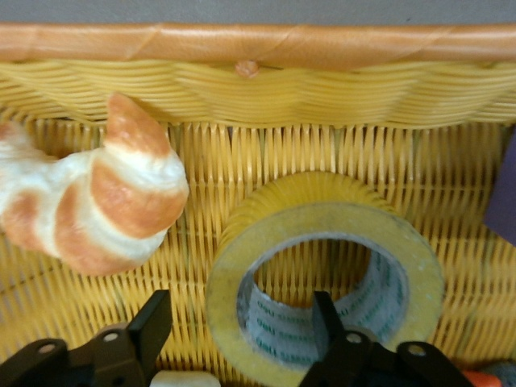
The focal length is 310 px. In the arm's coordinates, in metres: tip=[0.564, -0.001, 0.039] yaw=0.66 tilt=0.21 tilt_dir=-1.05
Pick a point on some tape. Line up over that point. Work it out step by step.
Tape: at (264, 336)
Where the gripper would land: (240, 315)
Offset right in the picture ~ 0.012 m
Offset up in the picture ~ -0.017 m
Picture right, in the arm's axes = (cos(yaw), sin(yaw)) = (cos(0.66), sin(0.66)) = (0.790, 0.613)
Picture up, in the arm's axes = (-sin(yaw), cos(yaw)) = (-0.613, 0.790)
Move = offset right * picture right + offset up * picture up = 0.012 * (0.790, 0.613) + (-0.017) * (-0.613, 0.790) = (0.020, -0.006) m
New position = tip + move = (0.564, -0.001) + (0.020, -0.006) = (0.584, -0.007) m
Distance to move = sqrt(0.020**2 + (-0.006)**2) = 0.021 m
Already lined up (within 0.02 m)? 0.021 >= 0.02, so no
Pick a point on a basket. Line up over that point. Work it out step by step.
Basket: at (400, 109)
Where the gripper would land: (240, 315)
Offset right in the picture ~ 0.078 m
Offset up in the picture ~ 0.103 m
Picture right, in the arm's axes = (cos(yaw), sin(yaw)) = (cos(0.66), sin(0.66)) = (0.790, 0.613)
Picture up, in the arm's axes = (-sin(yaw), cos(yaw)) = (-0.613, 0.790)
Move = offset right * picture right + offset up * picture up = 0.078 * (0.790, 0.613) + 0.103 * (-0.613, 0.790) = (-0.002, 0.129) m
New position = tip + move = (0.564, -0.001) + (-0.002, 0.129) = (0.562, 0.128) m
Distance to move = sqrt((-0.002)**2 + 0.129**2) = 0.129 m
Already lined up (within 0.02 m)? 0.129 >= 0.02, so no
